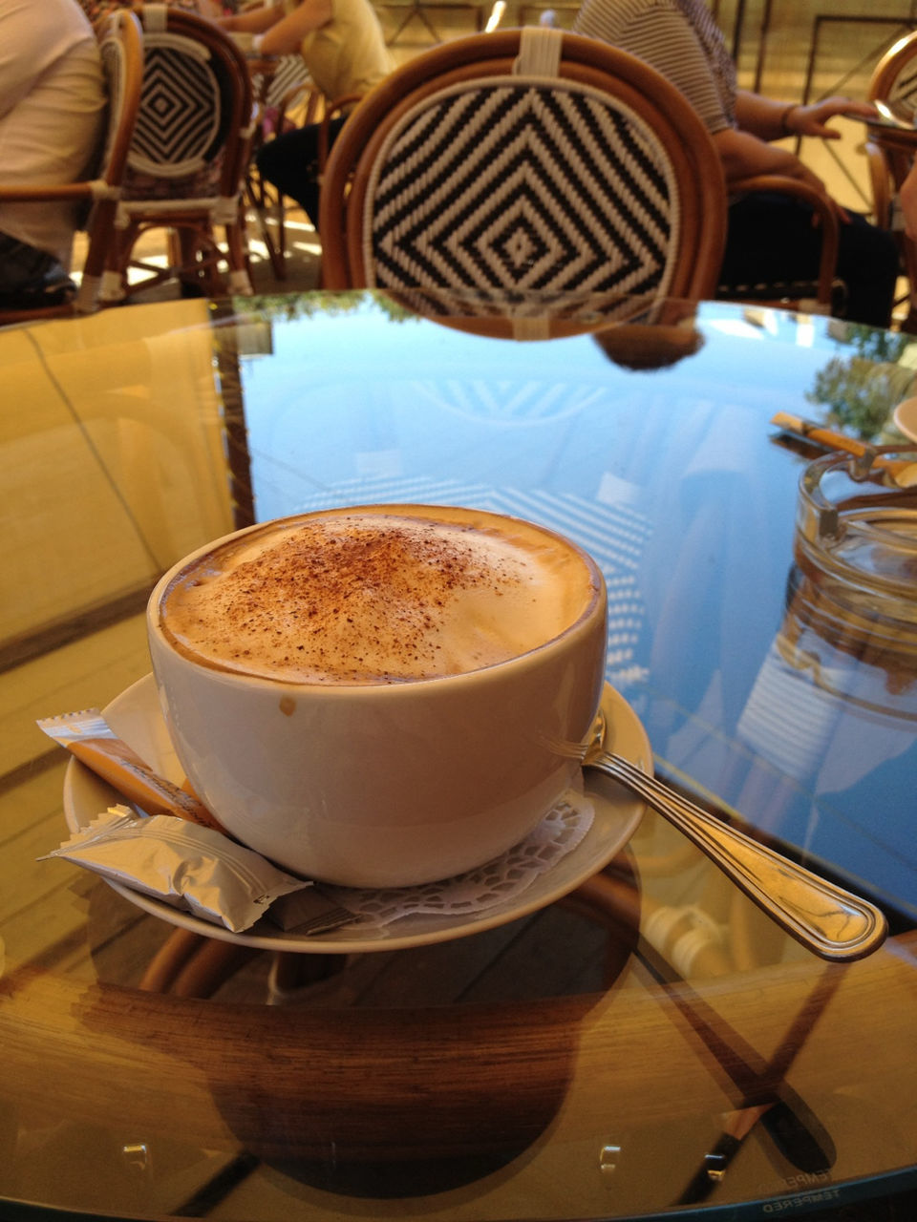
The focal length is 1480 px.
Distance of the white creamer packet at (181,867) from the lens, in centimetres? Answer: 35.4
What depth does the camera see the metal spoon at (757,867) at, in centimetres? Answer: 36.4
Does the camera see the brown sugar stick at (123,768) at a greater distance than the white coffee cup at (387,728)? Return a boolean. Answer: True
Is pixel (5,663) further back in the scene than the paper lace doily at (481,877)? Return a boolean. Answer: True
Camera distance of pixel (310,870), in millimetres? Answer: 366
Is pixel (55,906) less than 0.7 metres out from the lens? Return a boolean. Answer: True
